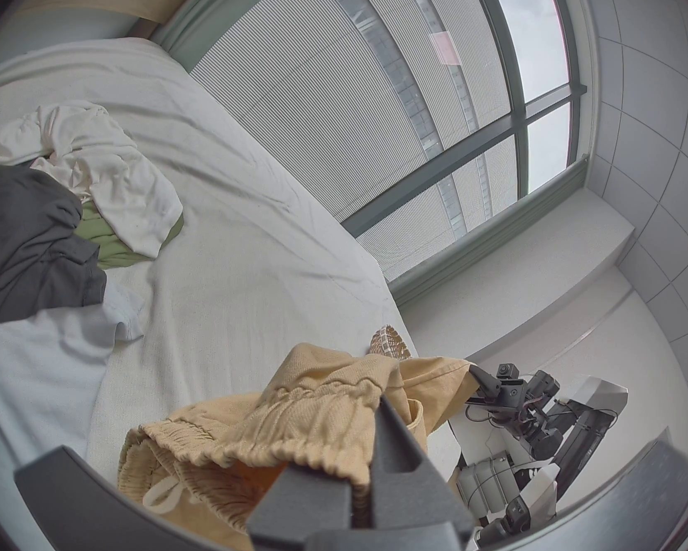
The spot at pixel 295,173 has a depth from the camera of 1180 mm.
Of the spot at pixel 314,265 and the spot at pixel 300,336, nearest the camera position is the spot at pixel 300,336.
From the viewpoint of this photo, the spot at pixel 244,174 is 599 mm away.
The segment joining the spot at pixel 295,173 and the spot at pixel 300,336 has a length of 1058 mm.
Measured from the camera, the spot at pixel 487,131 is 1177 mm away.
Along the camera's viewing axis, the spot at pixel 549,343 is 1730 mm out.
The 3D distance between the spot at pixel 244,174 and the spot at pixel 487,131 comes to 1624 mm.
The depth of the spot at pixel 527,243 is 1703 mm.
